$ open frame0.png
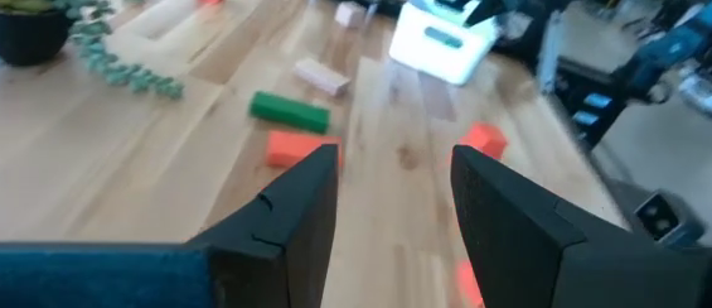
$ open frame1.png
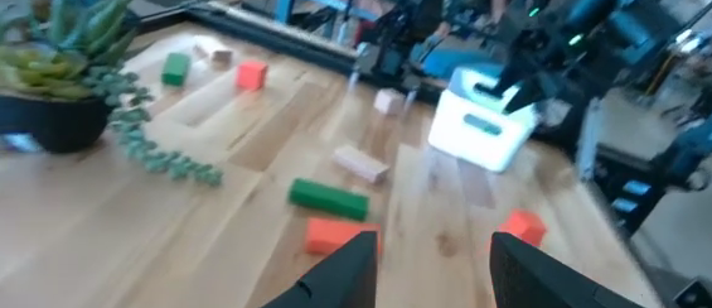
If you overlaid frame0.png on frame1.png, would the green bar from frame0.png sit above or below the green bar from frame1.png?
Above.
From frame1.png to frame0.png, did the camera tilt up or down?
Down.
